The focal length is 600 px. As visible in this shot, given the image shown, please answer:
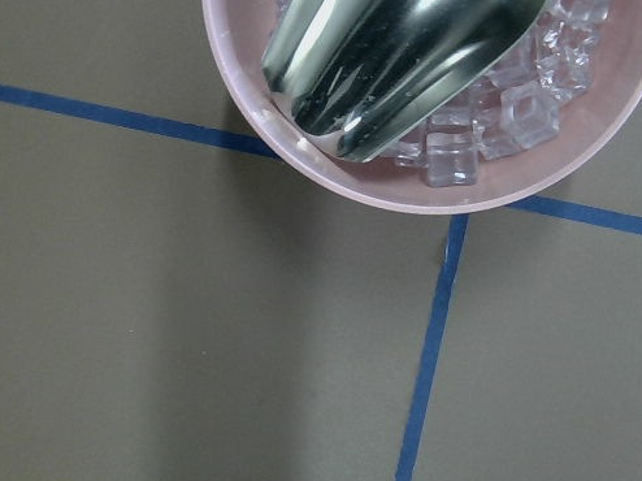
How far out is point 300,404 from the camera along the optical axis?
367 mm

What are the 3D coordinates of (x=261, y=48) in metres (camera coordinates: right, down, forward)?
(-0.029, -0.094, 0.292)

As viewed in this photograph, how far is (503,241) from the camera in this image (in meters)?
0.35

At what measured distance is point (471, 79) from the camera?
26.3 centimetres

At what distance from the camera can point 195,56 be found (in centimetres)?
35.6

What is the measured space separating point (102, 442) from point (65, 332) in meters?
0.07

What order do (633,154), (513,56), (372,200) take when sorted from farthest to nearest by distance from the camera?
(633,154) > (513,56) > (372,200)

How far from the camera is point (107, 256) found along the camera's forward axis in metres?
0.37

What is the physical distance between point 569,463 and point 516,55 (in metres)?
0.24

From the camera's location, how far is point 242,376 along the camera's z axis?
0.37 meters

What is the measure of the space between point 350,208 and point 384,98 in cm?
9.1

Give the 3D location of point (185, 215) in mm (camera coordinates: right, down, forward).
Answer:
(-81, -15, 364)

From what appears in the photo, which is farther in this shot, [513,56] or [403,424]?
[403,424]

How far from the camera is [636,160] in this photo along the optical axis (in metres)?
0.34

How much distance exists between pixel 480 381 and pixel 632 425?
0.307 feet

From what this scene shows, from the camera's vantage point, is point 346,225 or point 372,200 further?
point 346,225

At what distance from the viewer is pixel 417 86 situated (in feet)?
0.89

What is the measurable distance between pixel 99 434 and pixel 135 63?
0.23 m

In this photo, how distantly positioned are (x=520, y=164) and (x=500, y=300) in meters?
0.10

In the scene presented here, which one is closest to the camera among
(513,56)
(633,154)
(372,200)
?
(372,200)

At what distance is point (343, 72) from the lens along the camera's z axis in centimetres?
28.1

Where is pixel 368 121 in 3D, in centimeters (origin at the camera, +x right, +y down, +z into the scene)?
(2.3, -5.7, 28.3)

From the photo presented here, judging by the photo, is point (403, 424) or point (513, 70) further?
point (403, 424)
